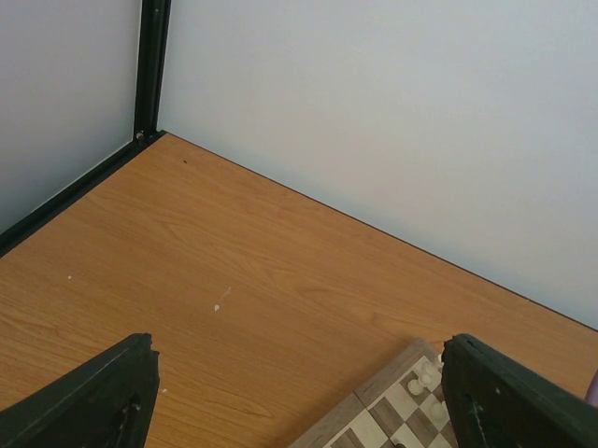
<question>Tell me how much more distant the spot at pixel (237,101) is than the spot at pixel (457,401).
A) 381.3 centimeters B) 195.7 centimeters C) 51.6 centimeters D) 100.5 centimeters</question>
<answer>C)</answer>
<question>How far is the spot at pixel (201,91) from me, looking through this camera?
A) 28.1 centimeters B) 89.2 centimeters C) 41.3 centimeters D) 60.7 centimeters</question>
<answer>D)</answer>
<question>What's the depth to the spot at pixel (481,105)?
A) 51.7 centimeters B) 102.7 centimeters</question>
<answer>A)</answer>
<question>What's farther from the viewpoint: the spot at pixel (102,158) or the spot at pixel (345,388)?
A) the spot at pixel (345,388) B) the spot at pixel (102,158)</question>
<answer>B)</answer>
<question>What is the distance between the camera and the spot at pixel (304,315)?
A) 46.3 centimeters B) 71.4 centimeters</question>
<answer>A)</answer>
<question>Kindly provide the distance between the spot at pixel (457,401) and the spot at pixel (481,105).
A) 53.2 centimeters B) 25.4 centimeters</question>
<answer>A)</answer>
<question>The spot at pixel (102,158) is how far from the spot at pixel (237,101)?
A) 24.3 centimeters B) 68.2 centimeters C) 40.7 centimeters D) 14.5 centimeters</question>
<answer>A)</answer>
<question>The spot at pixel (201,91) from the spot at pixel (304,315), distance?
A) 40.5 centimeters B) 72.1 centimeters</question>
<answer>A)</answer>
